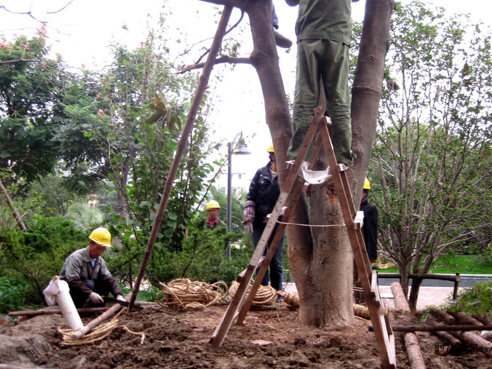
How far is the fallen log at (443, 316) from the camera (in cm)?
537.5
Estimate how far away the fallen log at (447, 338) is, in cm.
419.9
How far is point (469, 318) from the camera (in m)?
4.668
